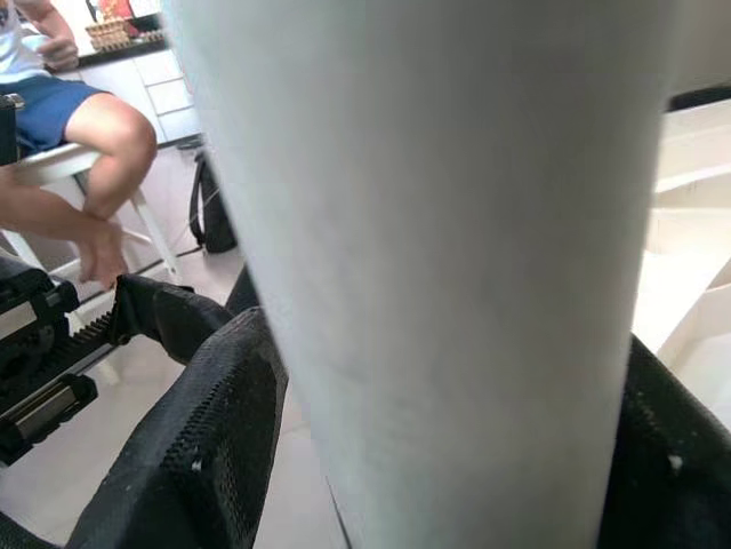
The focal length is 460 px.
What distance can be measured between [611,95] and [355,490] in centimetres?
5.6

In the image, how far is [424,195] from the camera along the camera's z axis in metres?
0.047

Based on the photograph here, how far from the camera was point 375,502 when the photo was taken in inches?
2.41

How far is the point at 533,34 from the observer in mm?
41

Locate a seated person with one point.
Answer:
[70,136]

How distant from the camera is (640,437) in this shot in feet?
0.193

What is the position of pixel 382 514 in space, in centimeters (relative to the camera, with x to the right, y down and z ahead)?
(0.2, 3.3, 6.1)

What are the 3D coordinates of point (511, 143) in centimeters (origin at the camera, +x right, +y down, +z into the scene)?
(1.4, -1.2, 4.5)

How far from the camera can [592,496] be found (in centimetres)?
6.1

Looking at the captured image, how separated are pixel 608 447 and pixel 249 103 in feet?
0.199

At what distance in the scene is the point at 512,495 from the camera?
57mm

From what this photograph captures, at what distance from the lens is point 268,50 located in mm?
44

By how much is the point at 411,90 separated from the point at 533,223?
18mm

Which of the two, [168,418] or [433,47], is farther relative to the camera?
[168,418]

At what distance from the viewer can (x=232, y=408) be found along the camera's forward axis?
65mm

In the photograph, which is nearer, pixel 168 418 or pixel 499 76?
pixel 499 76

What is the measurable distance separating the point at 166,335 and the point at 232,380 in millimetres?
108
